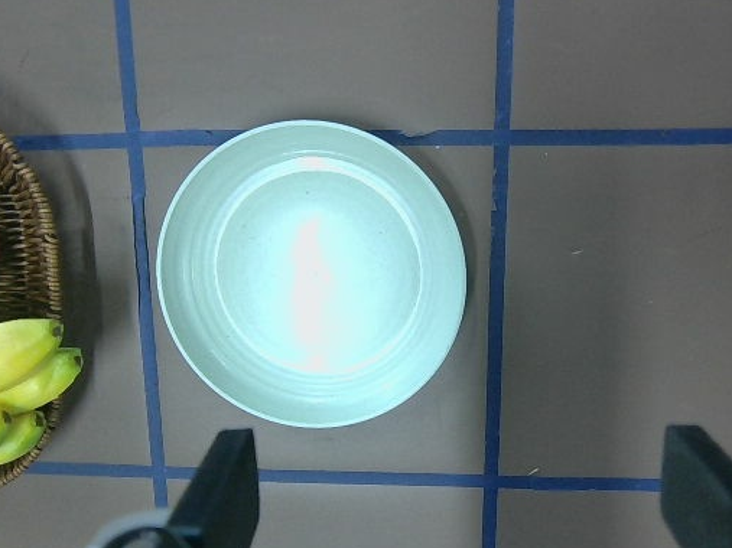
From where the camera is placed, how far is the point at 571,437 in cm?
45.0

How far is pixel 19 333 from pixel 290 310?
0.516 ft

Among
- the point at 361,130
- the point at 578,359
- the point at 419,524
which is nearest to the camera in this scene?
the point at 361,130

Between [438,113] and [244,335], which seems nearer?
[438,113]

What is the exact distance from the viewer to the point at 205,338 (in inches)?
17.74

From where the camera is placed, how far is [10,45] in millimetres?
446

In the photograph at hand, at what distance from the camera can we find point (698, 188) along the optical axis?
0.409 metres

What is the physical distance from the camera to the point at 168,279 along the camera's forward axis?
439mm

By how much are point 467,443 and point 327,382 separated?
0.105 m

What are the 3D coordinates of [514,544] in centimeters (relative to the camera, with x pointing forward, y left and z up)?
(47.1, -10.5, -19.2)

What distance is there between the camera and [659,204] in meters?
0.414

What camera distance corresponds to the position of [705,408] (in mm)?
434

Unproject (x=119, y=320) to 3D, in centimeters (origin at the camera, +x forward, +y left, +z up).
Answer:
(47.4, 16.8, -3.2)

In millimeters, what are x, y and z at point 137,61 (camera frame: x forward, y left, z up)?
(438, 144, 135)

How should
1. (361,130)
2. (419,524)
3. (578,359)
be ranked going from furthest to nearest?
(419,524)
(578,359)
(361,130)

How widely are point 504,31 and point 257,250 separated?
207mm

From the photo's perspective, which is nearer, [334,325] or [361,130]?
[361,130]

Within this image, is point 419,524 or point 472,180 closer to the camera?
point 472,180

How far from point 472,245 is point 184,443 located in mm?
247

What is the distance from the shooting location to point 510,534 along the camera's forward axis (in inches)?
18.49

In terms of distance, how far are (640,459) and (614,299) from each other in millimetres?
114

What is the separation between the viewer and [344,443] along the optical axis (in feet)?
1.547

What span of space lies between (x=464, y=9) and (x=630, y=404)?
0.276 metres
